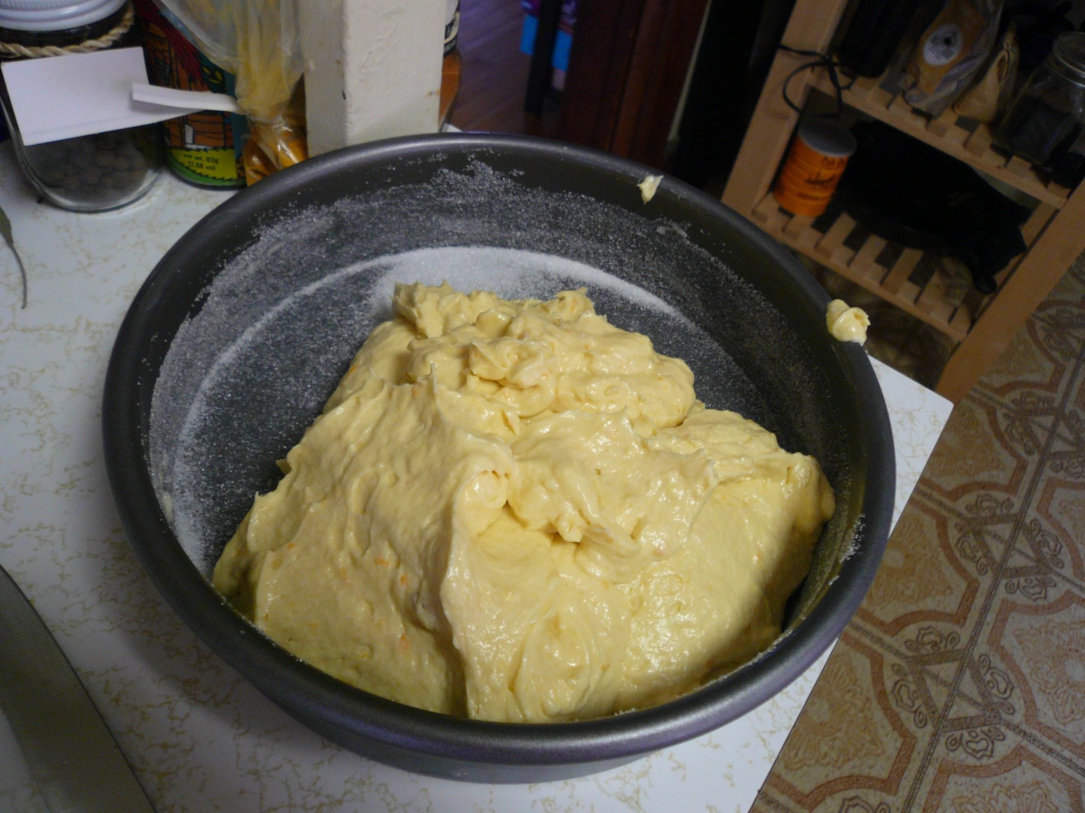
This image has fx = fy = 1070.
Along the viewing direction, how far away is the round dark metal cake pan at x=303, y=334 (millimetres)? 362
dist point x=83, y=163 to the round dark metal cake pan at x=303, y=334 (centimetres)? 9.3
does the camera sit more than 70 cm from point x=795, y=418 No.
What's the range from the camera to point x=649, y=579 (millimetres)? 313
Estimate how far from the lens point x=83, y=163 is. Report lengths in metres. 0.360
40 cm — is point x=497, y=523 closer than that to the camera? Yes.
